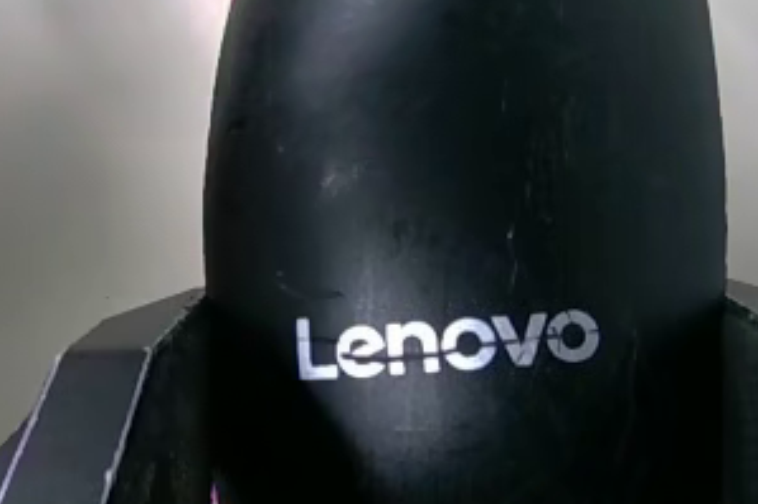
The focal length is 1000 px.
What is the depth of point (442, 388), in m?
0.08
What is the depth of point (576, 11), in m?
0.09
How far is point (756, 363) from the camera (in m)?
0.08
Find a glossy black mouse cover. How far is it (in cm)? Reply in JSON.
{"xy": [467, 155], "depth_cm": 8.4}
